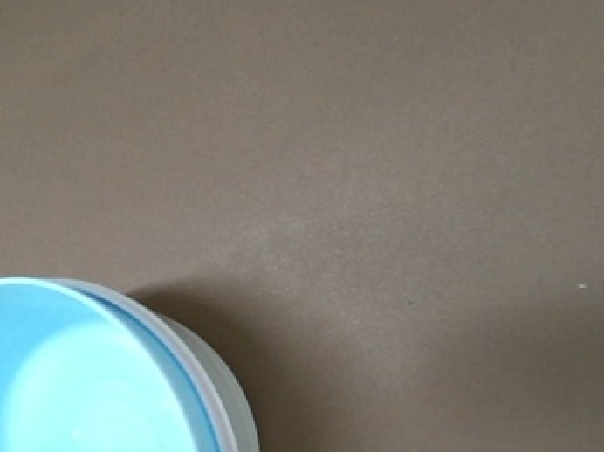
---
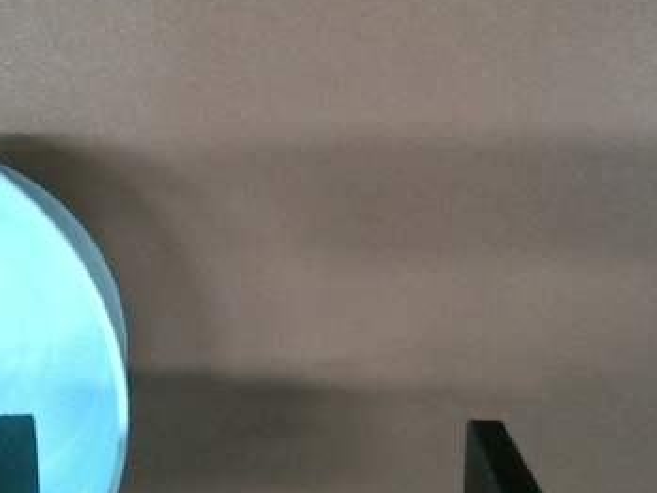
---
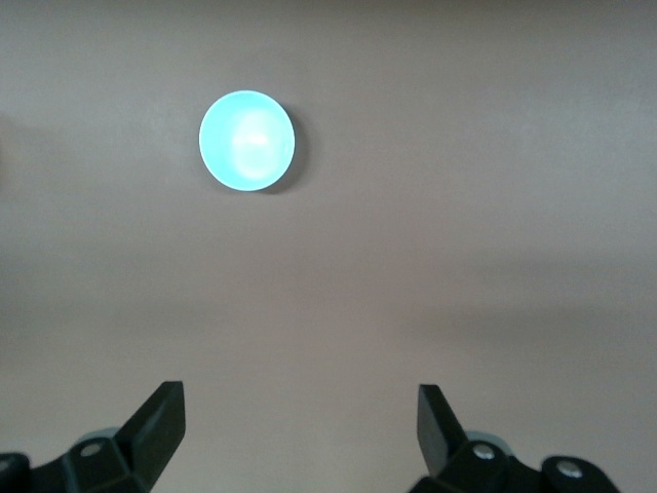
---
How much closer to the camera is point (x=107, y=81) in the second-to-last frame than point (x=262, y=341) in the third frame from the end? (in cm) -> 4.3
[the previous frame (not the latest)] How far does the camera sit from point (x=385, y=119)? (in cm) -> 18.4
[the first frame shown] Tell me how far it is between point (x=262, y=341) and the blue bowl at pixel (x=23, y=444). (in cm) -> 9.5
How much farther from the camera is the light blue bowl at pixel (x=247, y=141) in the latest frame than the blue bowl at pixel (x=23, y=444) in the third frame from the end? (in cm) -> 30.0
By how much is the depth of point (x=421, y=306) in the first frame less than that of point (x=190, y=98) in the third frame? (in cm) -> 31.9
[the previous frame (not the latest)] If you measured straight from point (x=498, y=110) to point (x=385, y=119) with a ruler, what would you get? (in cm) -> 2.9
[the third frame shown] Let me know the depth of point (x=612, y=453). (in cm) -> 56.8
